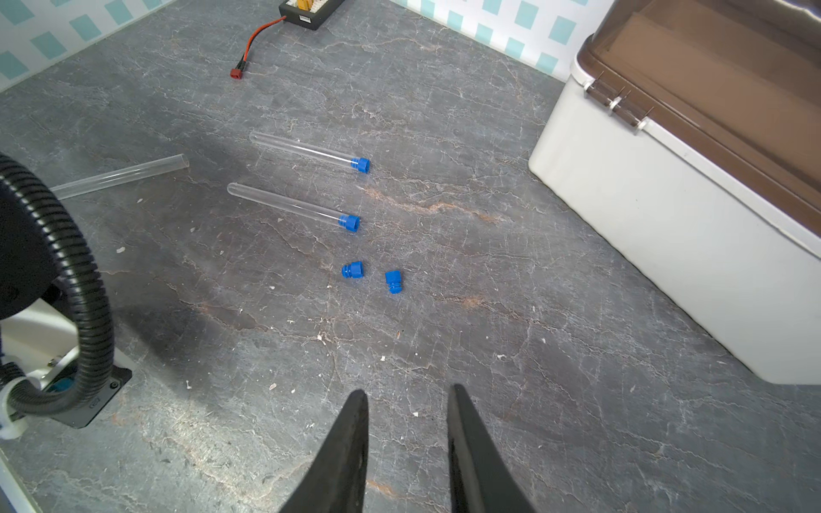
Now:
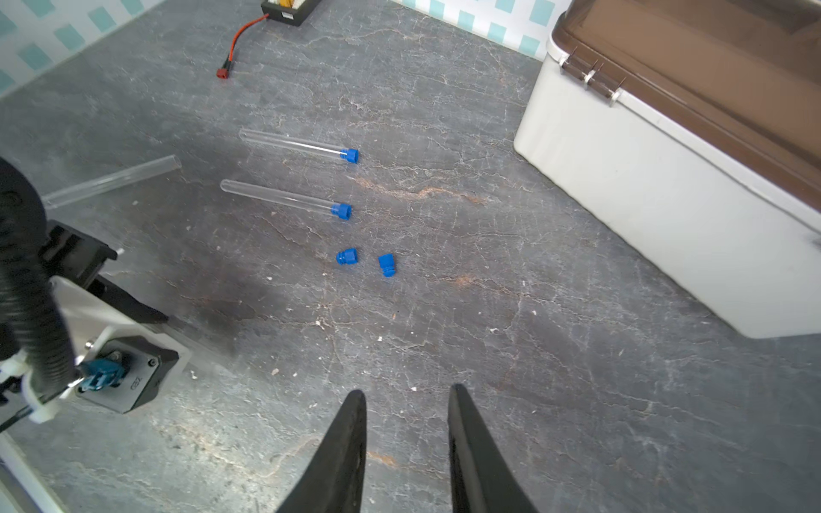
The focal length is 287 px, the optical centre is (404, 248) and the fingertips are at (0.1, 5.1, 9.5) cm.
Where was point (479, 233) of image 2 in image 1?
[489, 253]
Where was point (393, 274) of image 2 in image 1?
[400, 291]
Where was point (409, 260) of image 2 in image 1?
[416, 277]
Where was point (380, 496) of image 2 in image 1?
out of view
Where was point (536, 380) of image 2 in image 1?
[543, 413]
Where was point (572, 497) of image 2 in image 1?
out of view
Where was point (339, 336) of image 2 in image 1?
[341, 353]
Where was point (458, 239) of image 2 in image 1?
[468, 258]
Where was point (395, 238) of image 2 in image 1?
[403, 253]
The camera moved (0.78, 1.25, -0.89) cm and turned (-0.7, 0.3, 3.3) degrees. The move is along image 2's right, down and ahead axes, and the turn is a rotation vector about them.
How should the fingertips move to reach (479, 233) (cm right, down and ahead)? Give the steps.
Match in image 1: (489, 253)
Lens distortion: small, but non-square pixels can throw off triangulation
Depth ≈ 33.4 cm
Right of the camera = (x − centre x) × depth ÷ focal length = (479 − 404) × 33.4 ÷ 287 = 8.7 cm
Down from the camera = (y − centre y) × depth ÷ focal length = (233 − 248) × 33.4 ÷ 287 = -1.7 cm
From the fingertips = (right, down, depth) − fingertips = (8.7, -1.7, 33.4) − (0.1, 5.1, 9.5) = (8.6, -6.8, 23.9) cm
Would the fingertips close on that exact spot? no
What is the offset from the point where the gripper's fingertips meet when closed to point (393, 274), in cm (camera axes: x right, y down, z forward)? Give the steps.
Match in image 1: (400, 291)
Lens distortion: small, but non-square pixels can throw off triangulation
Depth ≈ 30.7 cm
Right of the camera ≈ -1.1 cm
Down from the camera ≈ 2.5 cm
From the fingertips = (right, down, depth) − fingertips = (-1.1, 2.5, 30.7) − (0.1, 5.1, 9.5) = (-1.2, -2.6, 21.2) cm
Would the fingertips close on that exact spot? no
